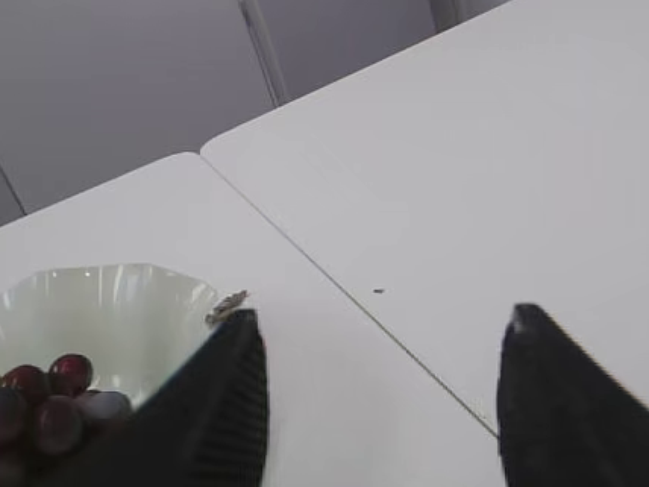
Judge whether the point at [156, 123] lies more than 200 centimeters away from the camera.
No
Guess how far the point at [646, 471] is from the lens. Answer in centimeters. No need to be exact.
About 7 centimeters
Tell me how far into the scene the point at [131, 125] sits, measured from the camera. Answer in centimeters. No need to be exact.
About 114 centimeters
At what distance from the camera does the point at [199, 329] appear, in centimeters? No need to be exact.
About 37 centimeters
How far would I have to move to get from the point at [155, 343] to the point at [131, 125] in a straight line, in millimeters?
About 805 millimeters
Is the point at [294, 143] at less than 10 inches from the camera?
No
